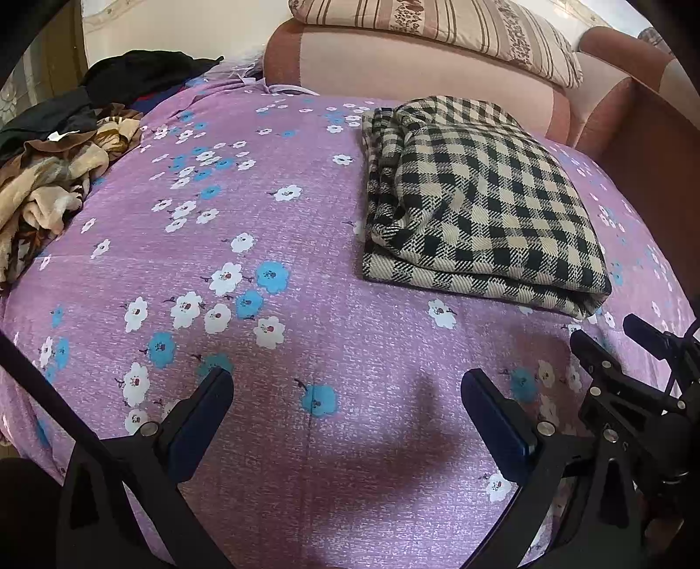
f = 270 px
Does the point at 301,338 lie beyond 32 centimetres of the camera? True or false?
false
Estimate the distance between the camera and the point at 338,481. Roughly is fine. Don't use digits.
ten centimetres
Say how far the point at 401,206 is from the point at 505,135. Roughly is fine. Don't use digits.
seventeen centimetres
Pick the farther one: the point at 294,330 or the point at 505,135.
the point at 505,135
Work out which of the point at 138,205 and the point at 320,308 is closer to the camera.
the point at 320,308
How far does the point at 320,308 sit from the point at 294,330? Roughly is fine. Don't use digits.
two centimetres
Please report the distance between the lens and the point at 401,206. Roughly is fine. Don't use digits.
sixteen centimetres
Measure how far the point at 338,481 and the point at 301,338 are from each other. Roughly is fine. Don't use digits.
eight centimetres
